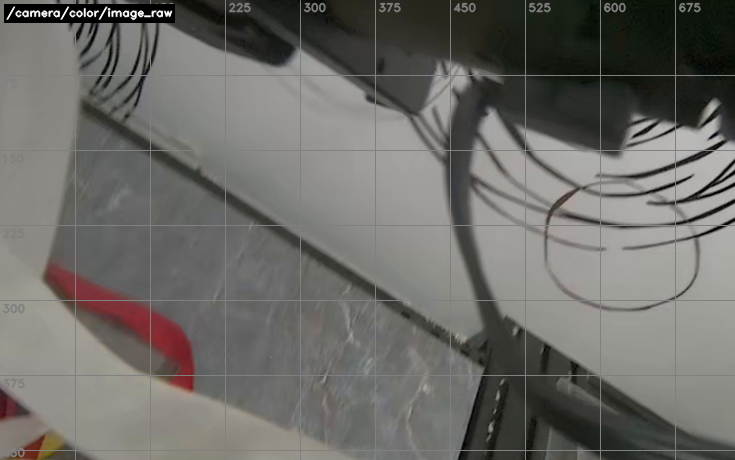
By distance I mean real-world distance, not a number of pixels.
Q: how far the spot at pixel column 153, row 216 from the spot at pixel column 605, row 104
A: approximately 436 millimetres
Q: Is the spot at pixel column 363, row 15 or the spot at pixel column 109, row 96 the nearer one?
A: the spot at pixel column 363, row 15
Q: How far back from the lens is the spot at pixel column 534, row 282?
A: approximately 493 millimetres
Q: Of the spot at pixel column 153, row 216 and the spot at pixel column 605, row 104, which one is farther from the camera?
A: the spot at pixel column 153, row 216
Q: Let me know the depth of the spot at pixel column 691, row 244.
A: approximately 417 millimetres
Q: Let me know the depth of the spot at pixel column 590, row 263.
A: approximately 461 millimetres
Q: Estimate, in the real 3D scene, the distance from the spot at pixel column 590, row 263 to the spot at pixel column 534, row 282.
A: approximately 51 millimetres
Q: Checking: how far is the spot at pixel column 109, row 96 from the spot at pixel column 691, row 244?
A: approximately 504 millimetres
